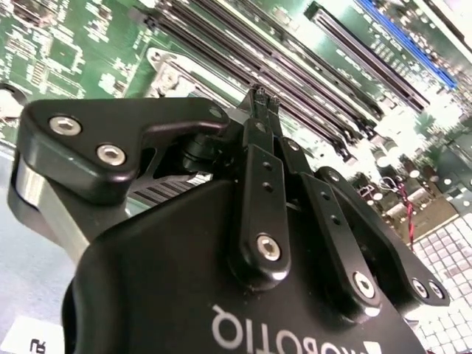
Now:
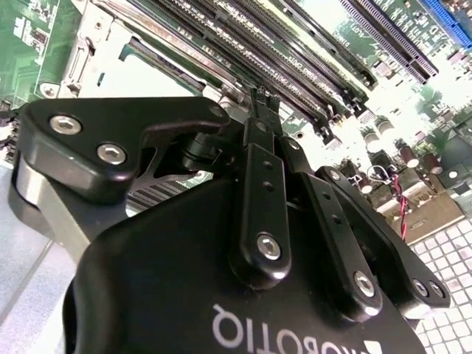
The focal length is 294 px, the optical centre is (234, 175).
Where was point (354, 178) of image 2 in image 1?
[367, 187]
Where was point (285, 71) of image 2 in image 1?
[311, 106]
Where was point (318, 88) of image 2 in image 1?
[337, 118]
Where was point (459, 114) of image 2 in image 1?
[448, 134]
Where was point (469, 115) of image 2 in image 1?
[456, 134]
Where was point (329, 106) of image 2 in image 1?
[346, 132]
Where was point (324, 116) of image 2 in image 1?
[342, 140]
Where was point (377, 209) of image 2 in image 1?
[387, 212]
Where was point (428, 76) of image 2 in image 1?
[422, 107]
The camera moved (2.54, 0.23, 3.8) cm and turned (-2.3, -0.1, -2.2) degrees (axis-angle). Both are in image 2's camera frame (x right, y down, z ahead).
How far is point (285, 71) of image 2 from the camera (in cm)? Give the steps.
Same point in image 1: (311, 106)
Lens distortion: small
Without the rotation = (311, 106) rotated by (2.3, 0.1, 2.2) degrees = (315, 96)
Shift in x = 315 - 285 = 30 px
Pixels from centre = 315 - 234 = 81 px
Depth = (focal length * move right - pixels from centre * move ahead) / shift = (294 * 2.54 - 81 * 3.8) / 30 = (746.76 - 307.8) / 30 = 438.96 / 30 = 14.6 cm
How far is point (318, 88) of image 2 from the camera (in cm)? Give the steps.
Same point in image 1: (337, 118)
Lens distortion: small
Without the rotation = (337, 118) rotated by (2.3, 0.1, 2.2) degrees = (341, 110)
Shift in x = 341 - 318 = 23 px
Pixels from centre = 341 - 234 = 107 px
Depth = (focal length * move right - pixels from centre * move ahead) / shift = (294 * 2.54 - 107 * 3.8) / 23 = (746.76 - 406.6) / 23 = 340.16 / 23 = 14.8 cm
